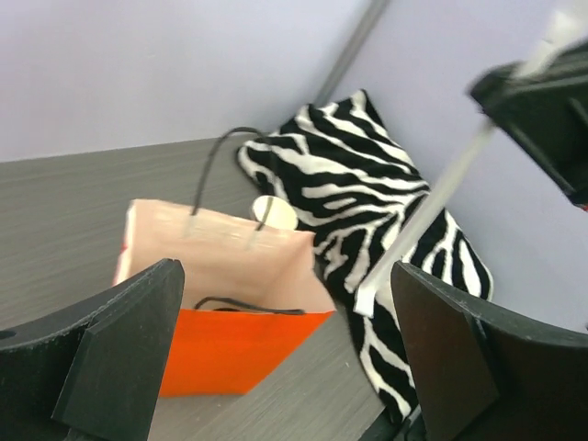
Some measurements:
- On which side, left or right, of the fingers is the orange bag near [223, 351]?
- left
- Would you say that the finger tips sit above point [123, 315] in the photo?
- yes
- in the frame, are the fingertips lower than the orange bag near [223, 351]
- no
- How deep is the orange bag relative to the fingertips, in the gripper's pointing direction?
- 0.058 metres
